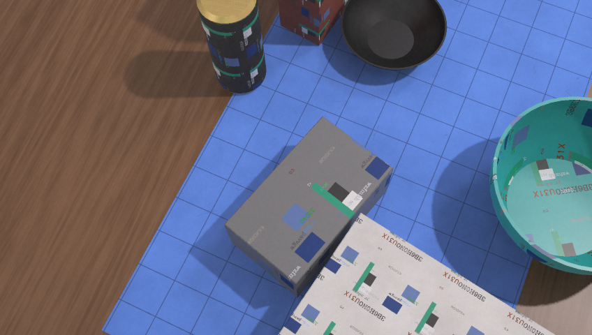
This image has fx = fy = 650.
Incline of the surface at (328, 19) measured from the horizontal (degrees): 90°
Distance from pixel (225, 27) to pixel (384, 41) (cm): 20cm
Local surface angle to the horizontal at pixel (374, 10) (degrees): 39°
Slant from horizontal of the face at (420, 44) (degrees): 37°
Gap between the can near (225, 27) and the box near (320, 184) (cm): 9cm
